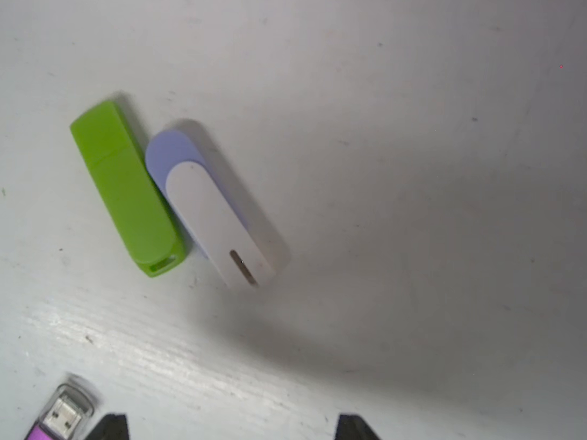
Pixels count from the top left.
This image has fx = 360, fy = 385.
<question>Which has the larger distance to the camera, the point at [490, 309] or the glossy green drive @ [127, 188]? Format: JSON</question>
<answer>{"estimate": "point at [490, 309]"}</answer>
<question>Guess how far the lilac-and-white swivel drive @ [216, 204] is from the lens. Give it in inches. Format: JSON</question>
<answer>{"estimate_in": 4.7}</answer>
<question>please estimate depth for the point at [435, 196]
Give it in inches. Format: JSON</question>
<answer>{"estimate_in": 5.1}</answer>
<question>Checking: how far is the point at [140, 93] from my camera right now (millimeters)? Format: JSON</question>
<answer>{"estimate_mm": 120}</answer>
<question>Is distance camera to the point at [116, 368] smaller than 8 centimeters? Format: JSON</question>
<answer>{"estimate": false}</answer>
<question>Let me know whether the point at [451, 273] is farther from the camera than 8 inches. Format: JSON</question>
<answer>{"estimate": false}</answer>
